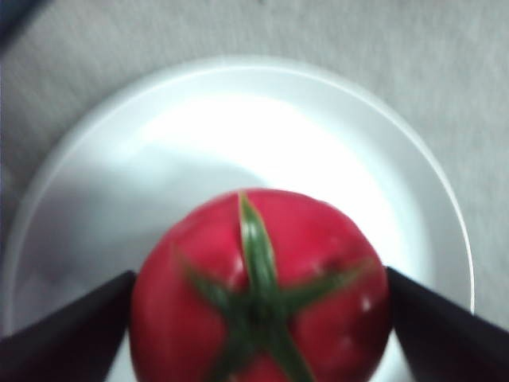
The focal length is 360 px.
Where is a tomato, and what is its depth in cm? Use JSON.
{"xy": [264, 288], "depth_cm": 9.5}
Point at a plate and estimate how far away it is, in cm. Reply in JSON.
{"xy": [203, 129], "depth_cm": 16.1}
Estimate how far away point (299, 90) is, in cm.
16.6
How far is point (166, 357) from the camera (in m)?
0.097
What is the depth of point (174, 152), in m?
0.157
